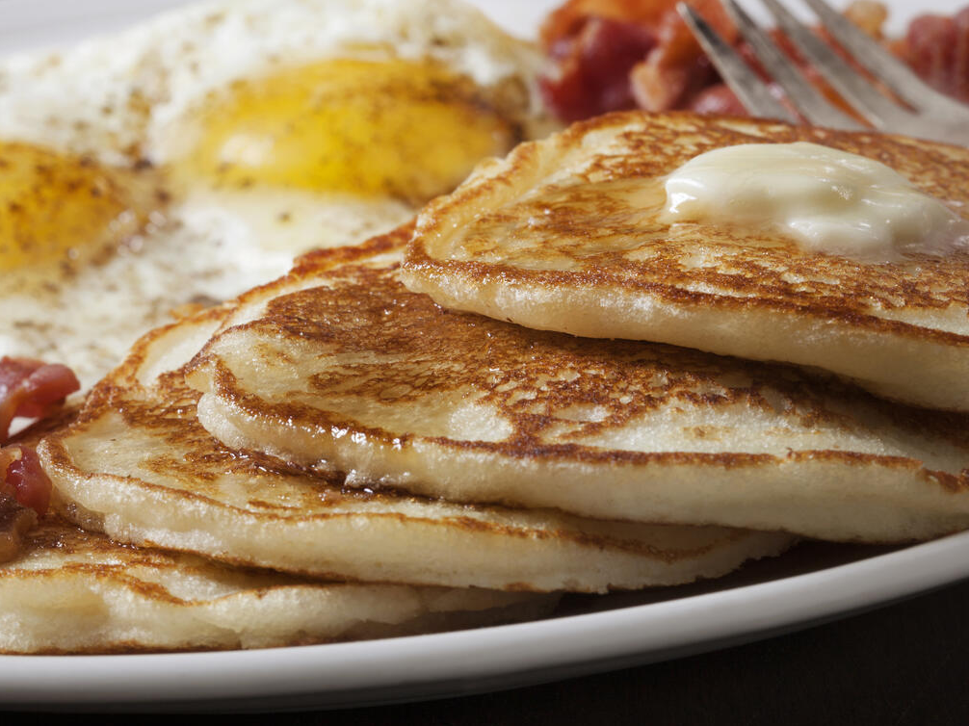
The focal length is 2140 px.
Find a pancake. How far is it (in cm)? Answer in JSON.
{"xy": [609, 420], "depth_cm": 22.2}
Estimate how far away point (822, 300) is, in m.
0.22
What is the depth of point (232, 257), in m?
0.32
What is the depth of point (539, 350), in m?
0.23
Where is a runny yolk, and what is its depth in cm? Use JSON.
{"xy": [348, 128], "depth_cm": 33.0}
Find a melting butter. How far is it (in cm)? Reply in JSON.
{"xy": [813, 199], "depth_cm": 23.7}
